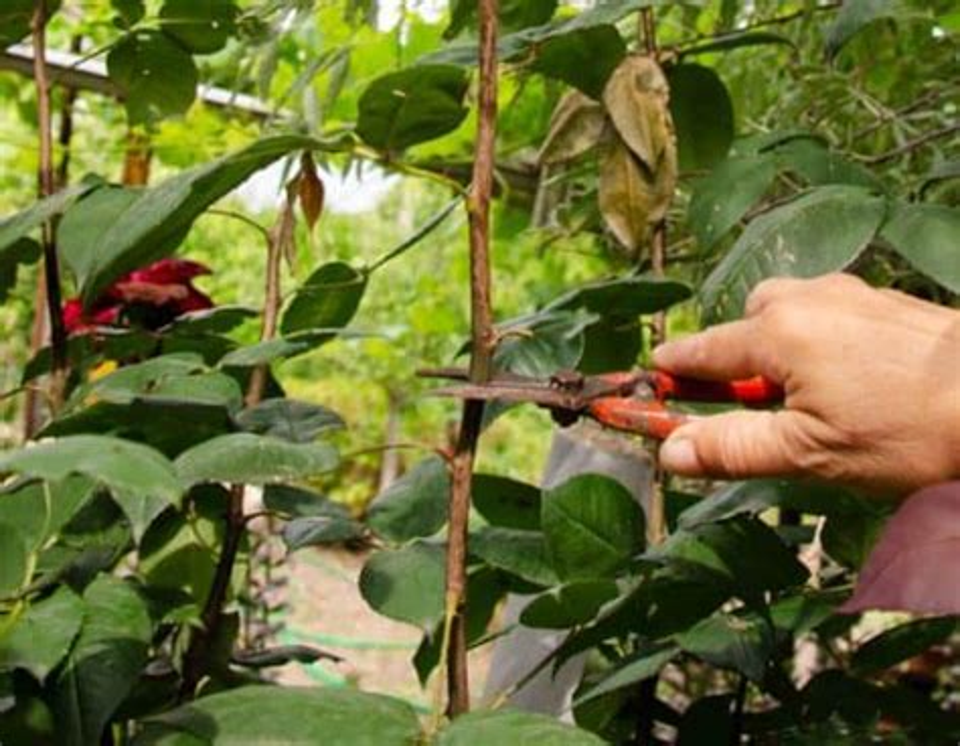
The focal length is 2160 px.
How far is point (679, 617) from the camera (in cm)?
104.2
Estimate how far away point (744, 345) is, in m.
0.932
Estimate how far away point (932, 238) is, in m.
1.050
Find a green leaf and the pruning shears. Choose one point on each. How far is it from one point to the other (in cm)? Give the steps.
Green leaf: at (171, 213), depth ≈ 95.1 cm
Pruning shears: at (610, 396), depth ≈ 100.2 cm
Difference in the image plane ≈ 21.2 cm
Depth difference = 100.2 - 95.1 = 5.1 cm
Distance = √(difference in the image plane² + depth difference²) = √(21.2² + 5.1²) = 21.8 cm
